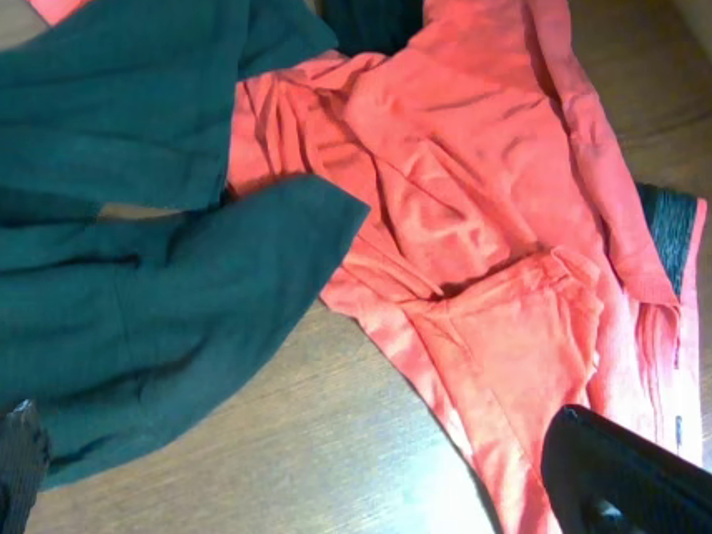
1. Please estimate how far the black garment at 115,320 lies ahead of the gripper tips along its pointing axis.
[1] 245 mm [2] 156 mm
1
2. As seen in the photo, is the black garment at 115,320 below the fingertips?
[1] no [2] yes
1
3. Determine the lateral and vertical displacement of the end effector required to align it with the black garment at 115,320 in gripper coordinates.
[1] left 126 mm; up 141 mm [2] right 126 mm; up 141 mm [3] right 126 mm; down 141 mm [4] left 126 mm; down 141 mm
4
